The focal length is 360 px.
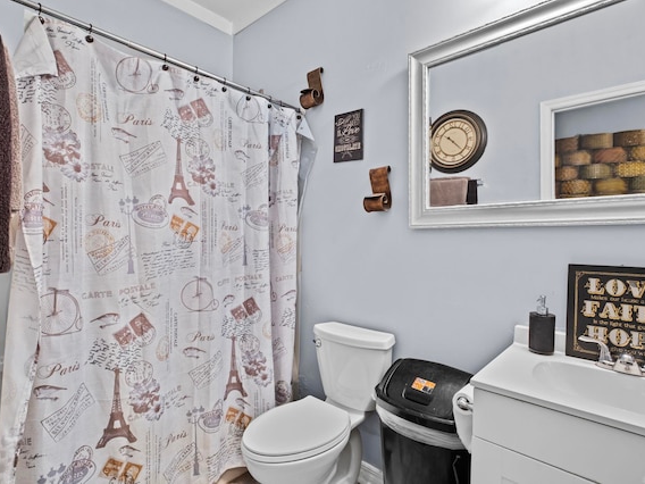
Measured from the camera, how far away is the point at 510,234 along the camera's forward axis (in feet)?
4.50

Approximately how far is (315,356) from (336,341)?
1.24 ft

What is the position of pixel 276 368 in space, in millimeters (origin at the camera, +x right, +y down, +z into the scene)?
(-259, 709, 2017)

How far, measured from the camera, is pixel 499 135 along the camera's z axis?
1411 mm

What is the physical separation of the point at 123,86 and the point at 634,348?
6.57 ft

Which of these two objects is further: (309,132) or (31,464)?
(309,132)

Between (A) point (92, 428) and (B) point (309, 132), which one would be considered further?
(B) point (309, 132)

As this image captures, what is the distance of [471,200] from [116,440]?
170 centimetres

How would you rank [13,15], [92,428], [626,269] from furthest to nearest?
[13,15] > [92,428] > [626,269]

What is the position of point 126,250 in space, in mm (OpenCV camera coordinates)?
(-782, 34, 1422)

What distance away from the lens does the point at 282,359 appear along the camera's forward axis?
2.01 m

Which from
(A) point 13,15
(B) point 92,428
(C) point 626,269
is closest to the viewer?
(C) point 626,269

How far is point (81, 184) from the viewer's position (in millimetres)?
1297

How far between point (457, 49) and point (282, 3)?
130 cm

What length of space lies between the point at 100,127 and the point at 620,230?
1.84 meters

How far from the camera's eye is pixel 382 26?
1736 mm

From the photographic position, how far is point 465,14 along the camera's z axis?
1483mm

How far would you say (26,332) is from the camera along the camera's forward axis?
3.86 feet

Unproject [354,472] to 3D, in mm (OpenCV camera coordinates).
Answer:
(153, 1096, 1725)

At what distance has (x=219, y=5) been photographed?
7.68 feet

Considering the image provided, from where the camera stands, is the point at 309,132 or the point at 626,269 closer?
the point at 626,269

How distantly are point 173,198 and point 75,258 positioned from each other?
1.44ft

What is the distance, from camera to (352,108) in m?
1.86
